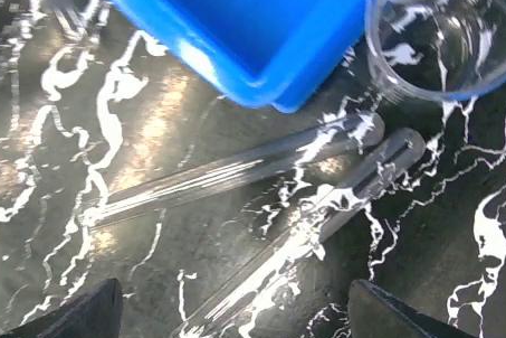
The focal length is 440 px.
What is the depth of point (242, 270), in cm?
26.0
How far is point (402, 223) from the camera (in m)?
0.233
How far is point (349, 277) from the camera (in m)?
0.245
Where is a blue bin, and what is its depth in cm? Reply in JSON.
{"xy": [263, 25], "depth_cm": 22.7}
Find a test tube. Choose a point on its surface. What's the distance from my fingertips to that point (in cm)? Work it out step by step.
Where the fingertips would meet: at (233, 288), depth ≈ 14.9 cm
Test tube: at (357, 131), depth ≈ 23.0 cm
Ahead = object depth - fingertip depth = 23.0 - 14.9 = 8.1 cm
Right of the fingertips ≈ 6.4 cm
Down from the fingertips ≈ -7.2 cm
Distance = sqrt(ahead^2 + right^2 + down^2) = sqrt(8.1^2 + 6.4^2 + (-7.2)^2) = 12.6 cm
